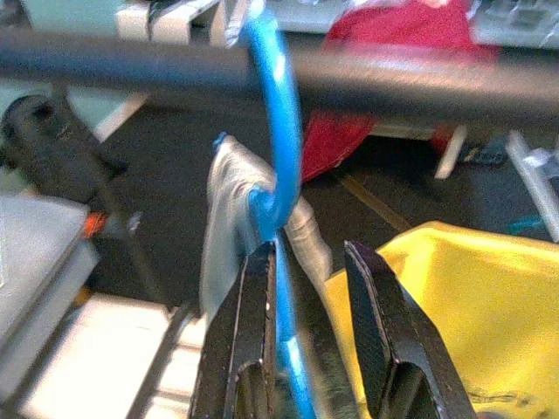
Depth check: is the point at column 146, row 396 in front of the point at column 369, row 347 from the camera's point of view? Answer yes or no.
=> No.
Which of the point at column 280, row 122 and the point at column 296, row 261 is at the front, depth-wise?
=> The point at column 280, row 122.
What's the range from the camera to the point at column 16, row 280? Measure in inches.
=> Roughly 28.7 in.
